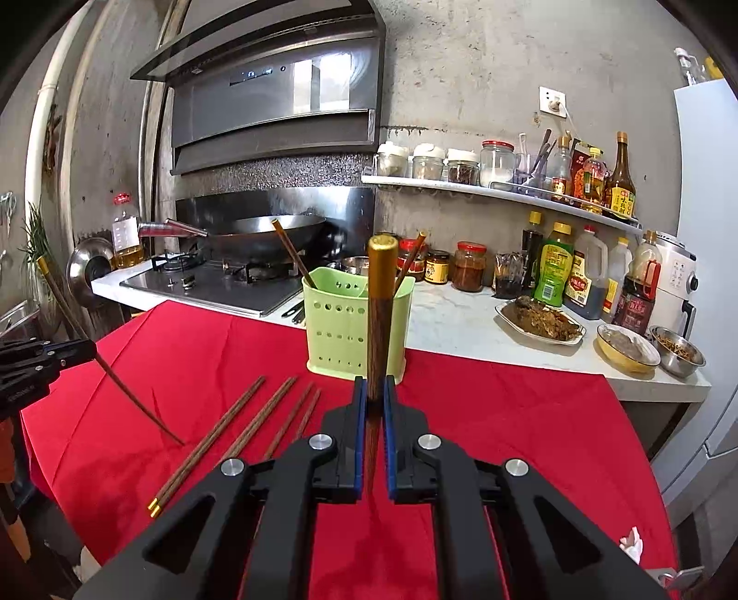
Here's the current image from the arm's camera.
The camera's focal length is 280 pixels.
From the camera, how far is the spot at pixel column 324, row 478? The spot at pixel column 324, row 478 is at a depth of 6.7 cm.
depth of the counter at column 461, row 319 The depth of the counter at column 461, row 319 is 60.7 cm.
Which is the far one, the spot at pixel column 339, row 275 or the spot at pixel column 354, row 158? As for the spot at pixel column 339, row 275 and the spot at pixel column 354, row 158, the farther away is the spot at pixel column 354, row 158.
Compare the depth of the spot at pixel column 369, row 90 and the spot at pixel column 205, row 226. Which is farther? Seen from the camera, of the spot at pixel column 369, row 90 and the spot at pixel column 205, row 226 the further one is the spot at pixel column 205, row 226.
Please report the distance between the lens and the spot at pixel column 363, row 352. Relative to the camera, the spot at pixel column 363, row 352 sits at a depth of 37.3 cm.
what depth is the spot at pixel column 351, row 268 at From the viewpoint of this photo, the spot at pixel column 351, row 268 is 74.8 cm away.
